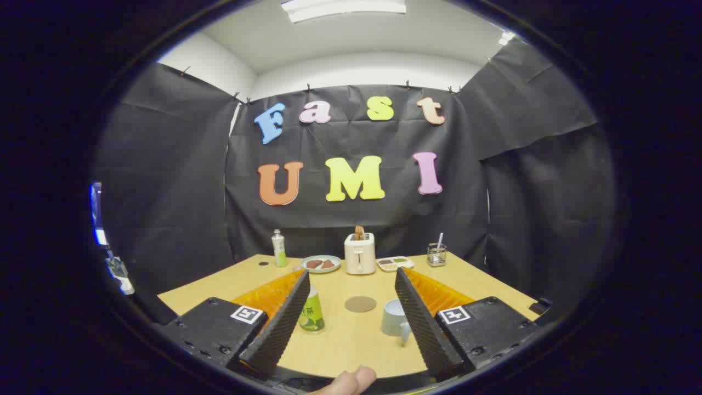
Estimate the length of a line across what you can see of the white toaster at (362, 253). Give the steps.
Real span ≈ 12.0 cm
Opposite edges: (345, 254), (375, 253)
Span in pixels = √((375 - 345)² + (254 - 253)²) = 30 px
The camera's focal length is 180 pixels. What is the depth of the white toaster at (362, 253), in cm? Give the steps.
Distance = focal length × real span / span in pixels = 180 × 12.0 / 30 = 72.0 cm
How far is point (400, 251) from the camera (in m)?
0.978
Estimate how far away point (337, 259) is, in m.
0.849
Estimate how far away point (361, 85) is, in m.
1.115
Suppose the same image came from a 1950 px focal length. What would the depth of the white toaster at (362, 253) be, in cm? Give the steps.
Distance = focal length × real span / span in pixels = 1950 × 12.0 / 30 = 780.0 cm
